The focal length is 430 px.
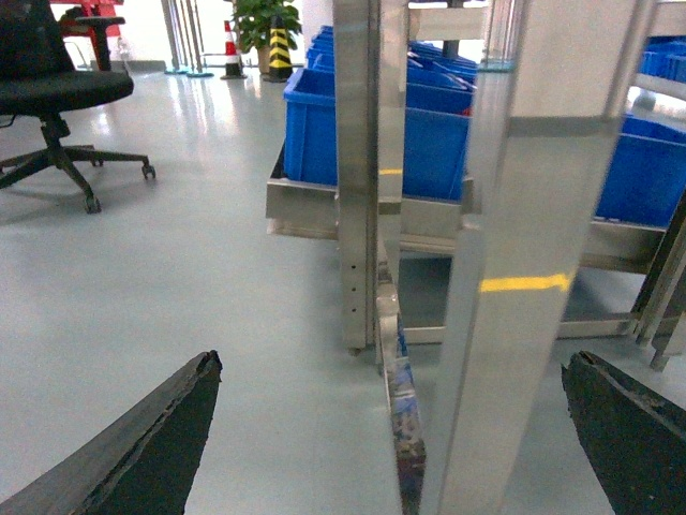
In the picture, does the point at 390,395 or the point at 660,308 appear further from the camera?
the point at 660,308

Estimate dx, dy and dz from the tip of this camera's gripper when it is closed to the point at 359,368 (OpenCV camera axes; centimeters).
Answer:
(1.0, 18.8, 79.6)

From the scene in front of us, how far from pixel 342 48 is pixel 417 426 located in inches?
20.61

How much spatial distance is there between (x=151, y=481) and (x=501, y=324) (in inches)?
5.83

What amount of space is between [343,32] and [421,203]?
1.077 ft

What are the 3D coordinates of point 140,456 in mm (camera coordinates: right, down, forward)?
(-36, 32, 72)

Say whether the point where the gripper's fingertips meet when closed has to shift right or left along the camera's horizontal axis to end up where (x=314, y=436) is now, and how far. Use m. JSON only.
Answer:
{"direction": "left", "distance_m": 0.073}

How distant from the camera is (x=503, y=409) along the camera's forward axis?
20.2 cm

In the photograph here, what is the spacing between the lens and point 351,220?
75.2 centimetres

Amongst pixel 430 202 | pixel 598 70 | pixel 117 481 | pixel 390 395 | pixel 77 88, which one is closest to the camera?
pixel 117 481

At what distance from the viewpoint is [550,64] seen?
136 millimetres

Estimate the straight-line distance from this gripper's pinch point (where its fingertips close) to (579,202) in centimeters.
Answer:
10.1

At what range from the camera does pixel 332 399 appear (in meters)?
0.827

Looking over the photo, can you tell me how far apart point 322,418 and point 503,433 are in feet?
2.047

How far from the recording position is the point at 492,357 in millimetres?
188

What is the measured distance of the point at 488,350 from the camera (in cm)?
18.8

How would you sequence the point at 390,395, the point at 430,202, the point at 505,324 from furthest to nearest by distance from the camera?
the point at 430,202 → the point at 390,395 → the point at 505,324

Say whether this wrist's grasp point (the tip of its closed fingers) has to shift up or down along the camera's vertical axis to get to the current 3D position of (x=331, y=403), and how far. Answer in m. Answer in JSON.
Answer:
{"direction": "down", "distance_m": 0.238}

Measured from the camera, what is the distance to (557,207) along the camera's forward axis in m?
0.155

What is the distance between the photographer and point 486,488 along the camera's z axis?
0.782 ft

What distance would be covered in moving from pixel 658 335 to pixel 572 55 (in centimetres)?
94.9

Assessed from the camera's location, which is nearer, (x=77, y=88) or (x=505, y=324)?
(x=505, y=324)

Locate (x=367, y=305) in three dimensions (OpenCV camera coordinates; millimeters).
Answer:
(32, 74, 846)

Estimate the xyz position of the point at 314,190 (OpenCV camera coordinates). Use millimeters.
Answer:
(-65, -140, 778)

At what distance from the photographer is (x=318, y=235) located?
0.839 meters

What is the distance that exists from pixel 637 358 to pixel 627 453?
3.361 ft

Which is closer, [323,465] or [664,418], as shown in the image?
[664,418]
